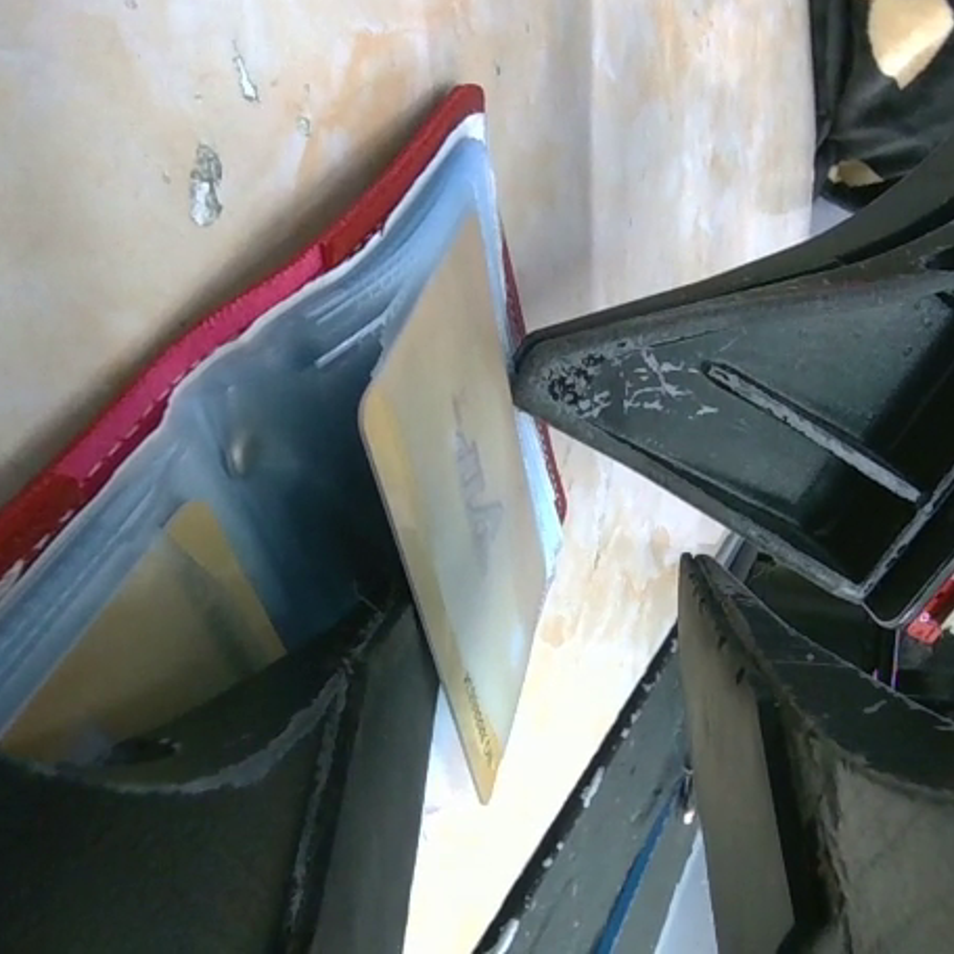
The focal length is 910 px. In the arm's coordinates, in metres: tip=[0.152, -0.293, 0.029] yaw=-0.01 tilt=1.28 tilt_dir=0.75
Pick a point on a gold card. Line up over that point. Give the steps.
Gold card: pixel (459, 505)
Spot straight below the gripper: (492, 562)
Gap right in the picture ≈ -0.015 m
Gap up in the picture ≈ 0.013 m
Picture right, in the arm's axes = (cos(yaw), sin(yaw)) = (cos(-0.01), sin(-0.01)) = (1.000, -0.010)
Picture up, in the arm's axes = (-sin(yaw), cos(yaw)) = (0.010, 1.000)
Move = gap right × picture right + gap up × picture up = -0.015 × (1.000, -0.010) + 0.013 × (0.010, 1.000) = (-0.015, 0.013) m
Goal = tip + move = (0.152, -0.293) + (-0.015, 0.013) = (0.137, -0.280) m
Distance to move = √((-0.015)² + 0.013²) = 0.01985 m
Lined up to begin with (within 0.02 m)? 0.01985 < 0.02, so yes
